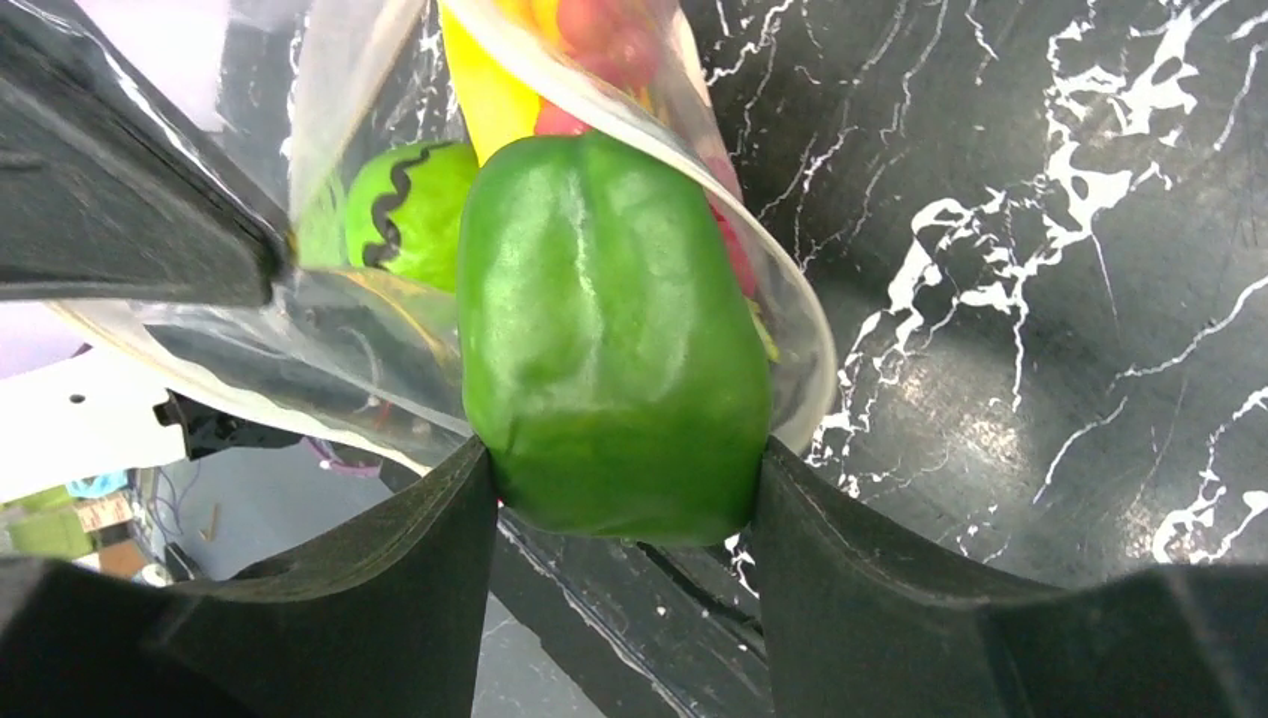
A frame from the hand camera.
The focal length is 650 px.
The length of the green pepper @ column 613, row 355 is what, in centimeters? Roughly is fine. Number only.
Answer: 8
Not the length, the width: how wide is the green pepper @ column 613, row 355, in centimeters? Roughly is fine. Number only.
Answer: 6
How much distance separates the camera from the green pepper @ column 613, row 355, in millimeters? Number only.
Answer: 124
